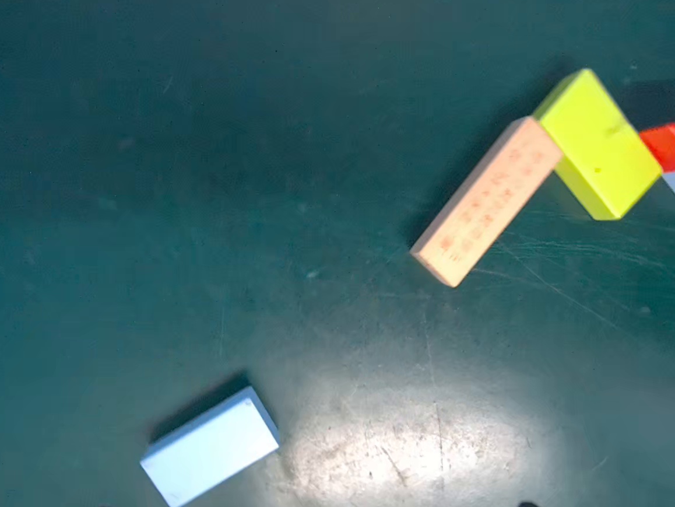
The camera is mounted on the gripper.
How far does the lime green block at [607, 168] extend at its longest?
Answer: 0.063 m
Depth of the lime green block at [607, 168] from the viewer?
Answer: 0.182 m
